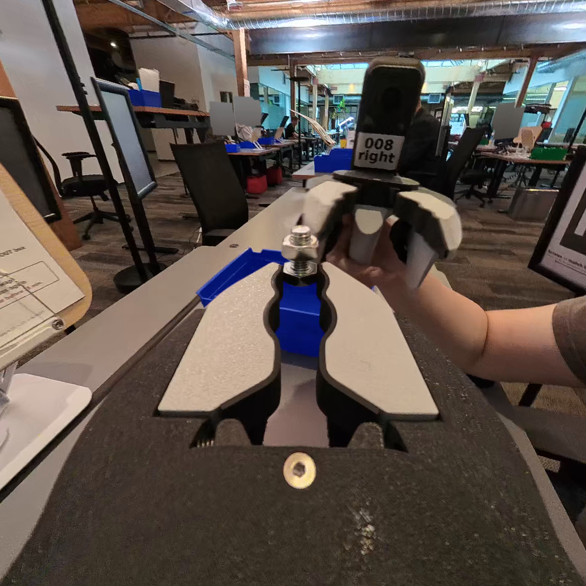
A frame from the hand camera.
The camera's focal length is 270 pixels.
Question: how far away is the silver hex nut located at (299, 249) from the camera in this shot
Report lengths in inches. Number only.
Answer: 4.7

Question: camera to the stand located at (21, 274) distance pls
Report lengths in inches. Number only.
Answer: 12.4

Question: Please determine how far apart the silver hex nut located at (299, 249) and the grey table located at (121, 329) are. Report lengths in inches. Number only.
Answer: 21.1

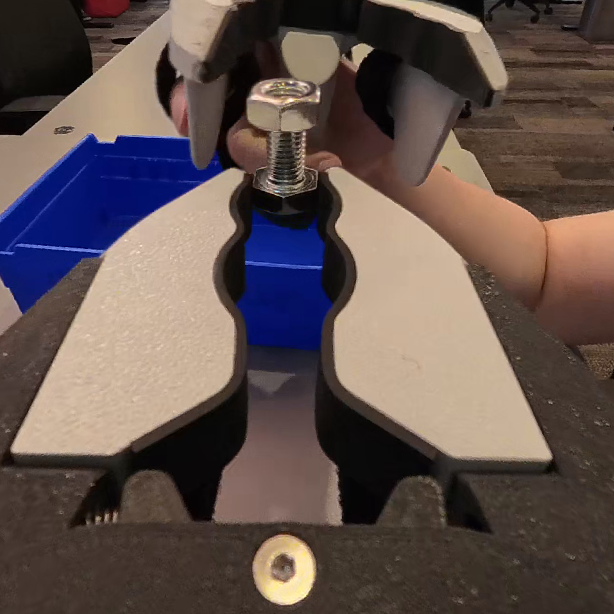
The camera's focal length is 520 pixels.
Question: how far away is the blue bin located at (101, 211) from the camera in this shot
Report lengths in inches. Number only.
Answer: 23.0

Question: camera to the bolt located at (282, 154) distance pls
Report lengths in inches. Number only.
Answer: 4.6

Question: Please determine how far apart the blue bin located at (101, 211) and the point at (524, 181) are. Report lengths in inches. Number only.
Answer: 76.9

